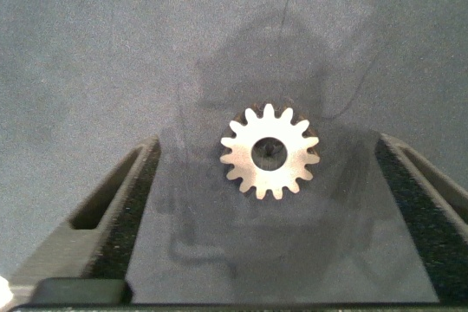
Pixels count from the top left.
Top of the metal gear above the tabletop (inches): 0.7
